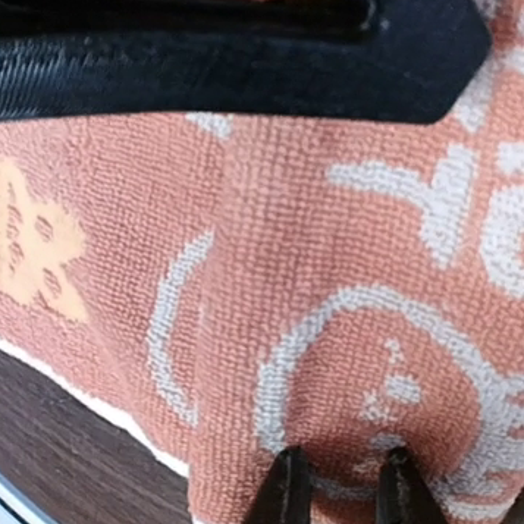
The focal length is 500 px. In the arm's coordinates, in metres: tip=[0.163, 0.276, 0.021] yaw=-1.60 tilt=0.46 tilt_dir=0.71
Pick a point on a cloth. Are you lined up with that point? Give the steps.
Cloth: pixel (344, 295)
Going straight down, the gripper lands at: (342, 470)
Error right in the image ≈ 0.005 m
Error up in the image ≈ 0.041 m
Image right, in the arm's axes = (cos(yaw), sin(yaw)) = (cos(-1.60), sin(-1.60)) = (-0.029, -1.000)
Image up, in the arm's axes = (-sin(yaw), cos(yaw)) = (1.000, -0.029)
Move = error right · image right + error up · image up = 0.005 · (-0.029, -1.000) + 0.041 · (1.000, -0.029) = (0.041, -0.006) m
New position = tip + move = (0.163, 0.276) + (0.041, -0.006) = (0.204, 0.270) m
Distance to move = √(0.041² + (-0.006)²) = 0.041 m
Lined up (within 0.02 m)? 0.041 ≥ 0.02, so no
